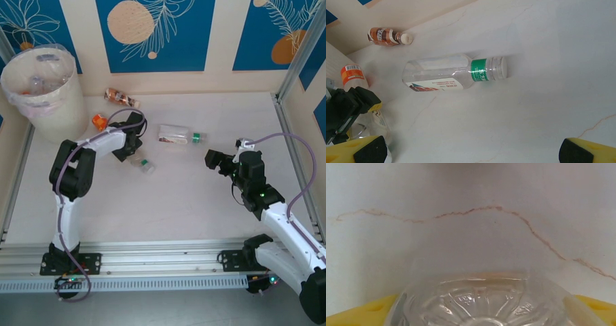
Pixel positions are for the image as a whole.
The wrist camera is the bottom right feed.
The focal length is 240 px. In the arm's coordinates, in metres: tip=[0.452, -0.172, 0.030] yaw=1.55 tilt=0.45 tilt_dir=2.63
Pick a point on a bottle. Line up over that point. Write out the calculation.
Bottle: at (486, 316)
Spot straight below the gripper: (487, 307)
Error right in the picture ≈ -0.001 m
Error up in the picture ≈ -0.002 m
Picture right, in the arm's axes = (cos(yaw), sin(yaw)) = (cos(1.55), sin(1.55)) = (0.021, 1.000)
Picture up, in the arm's axes = (-sin(yaw), cos(yaw)) = (-1.000, 0.021)
Move = error right × picture right + error up × picture up = -0.001 × (0.021, 1.000) + (-0.002) × (-1.000, 0.021) = (0.002, -0.001) m
New position = tip + move = (0.452, -0.172) + (0.002, -0.001) = (0.454, -0.173) m
Distance to move = √(0.002² + (-0.001)²) = 0.002 m
Lined up before the move (within 0.02 m)? 0.002 < 0.02, so yes
